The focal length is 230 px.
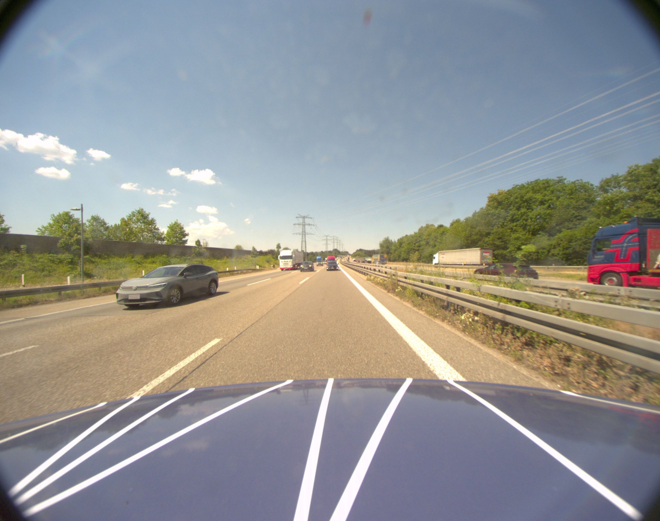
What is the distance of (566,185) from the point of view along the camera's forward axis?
4514cm

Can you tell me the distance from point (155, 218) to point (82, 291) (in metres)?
42.7

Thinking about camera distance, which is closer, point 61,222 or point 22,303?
point 22,303

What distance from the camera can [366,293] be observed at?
37.5 ft

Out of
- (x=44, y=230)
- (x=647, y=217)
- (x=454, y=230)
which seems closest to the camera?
(x=647, y=217)

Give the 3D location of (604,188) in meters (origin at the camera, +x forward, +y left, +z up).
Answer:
(37.32, -44.00, 12.06)

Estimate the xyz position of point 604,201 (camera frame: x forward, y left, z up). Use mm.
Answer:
(35336, -41635, 9397)

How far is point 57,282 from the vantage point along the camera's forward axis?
21729 millimetres

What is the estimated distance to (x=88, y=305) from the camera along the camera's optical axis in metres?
10.7

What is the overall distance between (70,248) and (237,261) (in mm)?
35217

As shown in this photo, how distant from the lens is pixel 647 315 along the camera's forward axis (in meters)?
4.29

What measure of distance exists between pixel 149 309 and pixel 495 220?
63586 mm

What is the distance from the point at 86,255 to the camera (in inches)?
1061

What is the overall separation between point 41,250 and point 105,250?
6391mm

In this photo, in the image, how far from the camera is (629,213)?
30.6m

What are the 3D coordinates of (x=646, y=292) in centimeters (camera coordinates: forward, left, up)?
(1264, -1717, -158)

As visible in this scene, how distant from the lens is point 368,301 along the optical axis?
9207mm

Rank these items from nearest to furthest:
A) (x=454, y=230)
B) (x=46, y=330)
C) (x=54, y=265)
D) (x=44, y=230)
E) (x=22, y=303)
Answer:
(x=46, y=330) → (x=22, y=303) → (x=54, y=265) → (x=44, y=230) → (x=454, y=230)

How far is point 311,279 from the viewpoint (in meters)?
20.4

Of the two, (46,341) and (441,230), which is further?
(441,230)

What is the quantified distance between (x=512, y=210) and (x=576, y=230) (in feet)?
44.7

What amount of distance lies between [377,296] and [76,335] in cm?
977

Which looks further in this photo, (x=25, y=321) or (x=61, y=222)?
(x=61, y=222)
